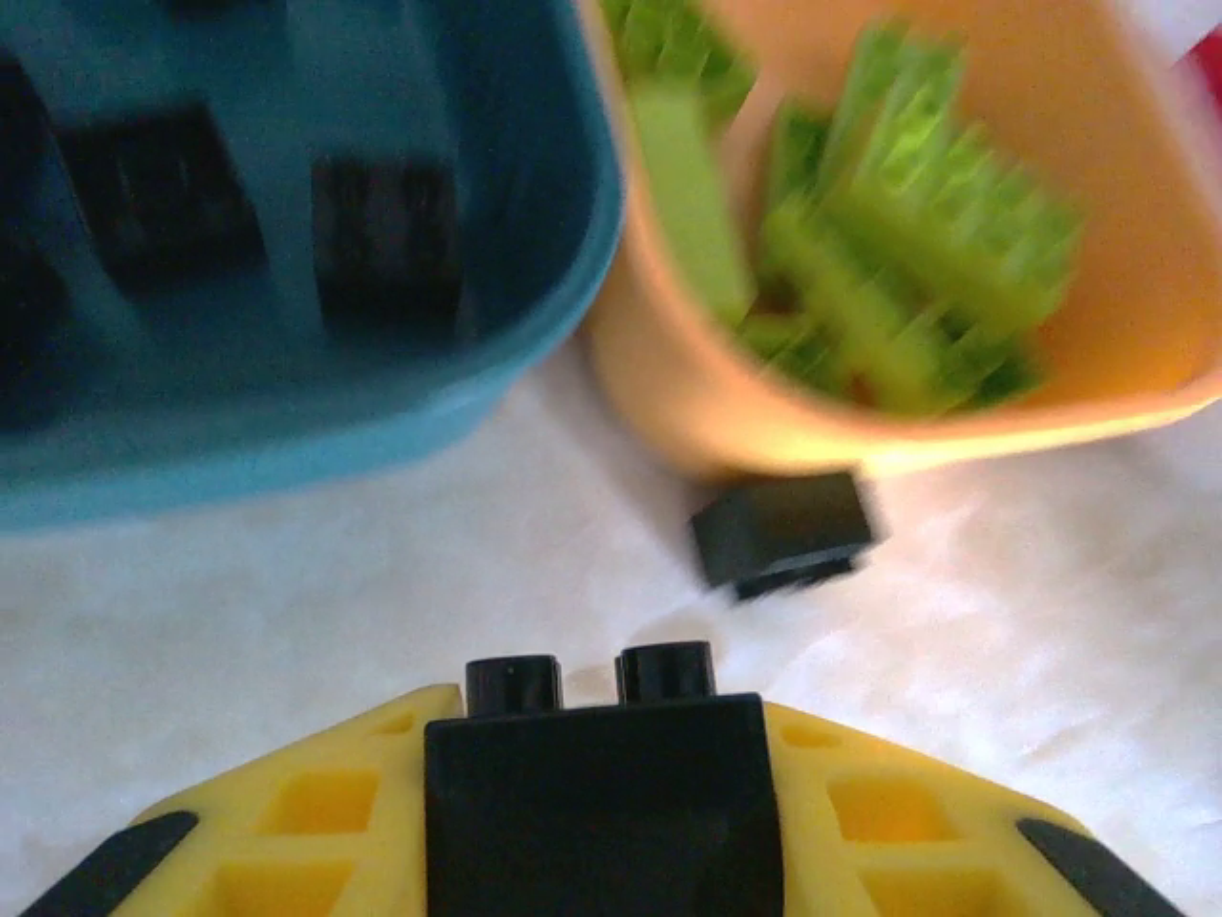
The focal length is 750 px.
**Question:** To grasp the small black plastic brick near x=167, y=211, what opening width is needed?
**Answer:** 3.1 cm

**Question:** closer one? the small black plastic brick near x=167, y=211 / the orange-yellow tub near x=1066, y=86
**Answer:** the small black plastic brick

